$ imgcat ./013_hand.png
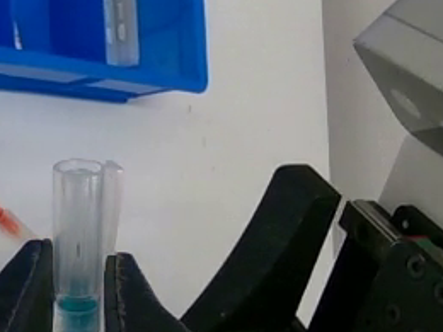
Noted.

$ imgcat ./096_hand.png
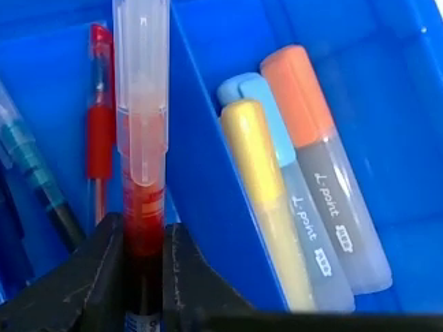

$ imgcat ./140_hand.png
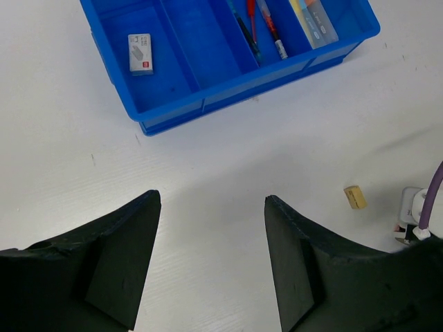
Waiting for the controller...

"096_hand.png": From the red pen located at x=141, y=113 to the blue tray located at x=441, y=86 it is 0.136 m.
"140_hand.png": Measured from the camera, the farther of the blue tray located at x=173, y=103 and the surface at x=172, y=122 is the surface at x=172, y=122.
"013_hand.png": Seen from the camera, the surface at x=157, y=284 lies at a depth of 0.592 m.
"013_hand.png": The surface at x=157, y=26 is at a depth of 0.551 m.
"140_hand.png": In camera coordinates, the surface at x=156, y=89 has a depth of 0.386 m.
